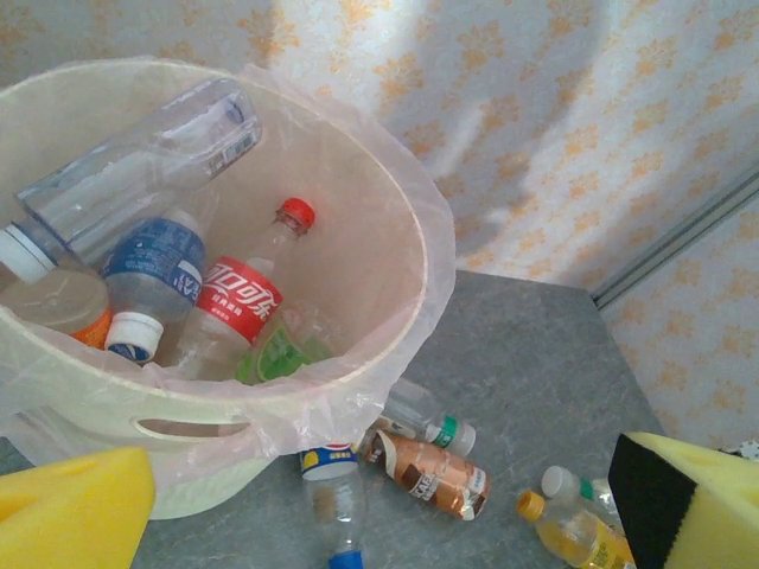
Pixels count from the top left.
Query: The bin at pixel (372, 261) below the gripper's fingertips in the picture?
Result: No.
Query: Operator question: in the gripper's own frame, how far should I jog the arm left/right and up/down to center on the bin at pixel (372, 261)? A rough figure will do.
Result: Left 1 cm / down 7 cm.
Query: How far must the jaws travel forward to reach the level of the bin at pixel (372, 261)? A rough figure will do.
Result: About 27 cm.
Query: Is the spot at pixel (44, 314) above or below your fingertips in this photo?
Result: Above.
